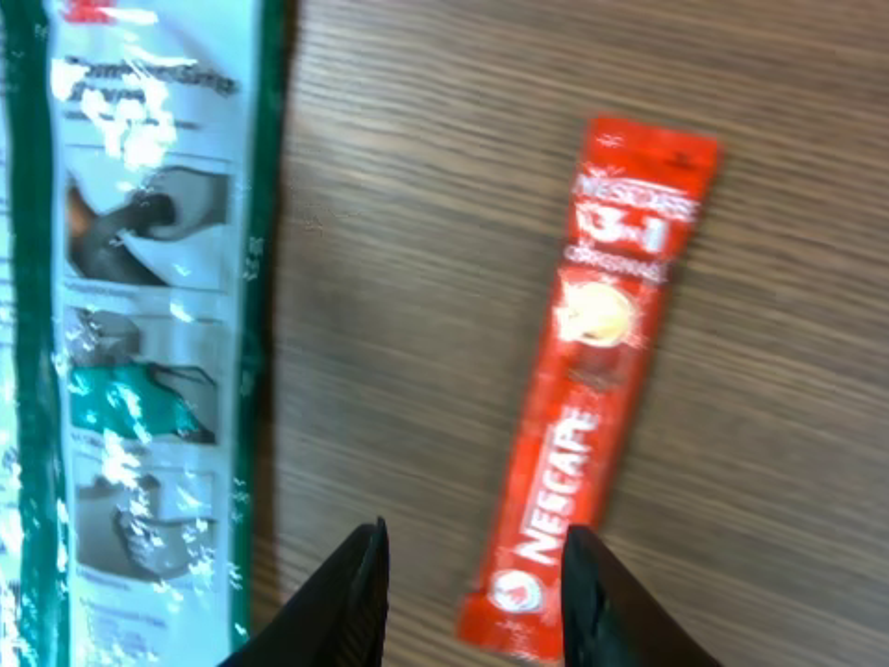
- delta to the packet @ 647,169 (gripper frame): right by 0.044 metres, up by 0.045 metres and forward by 0.085 metres
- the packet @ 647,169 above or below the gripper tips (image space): above
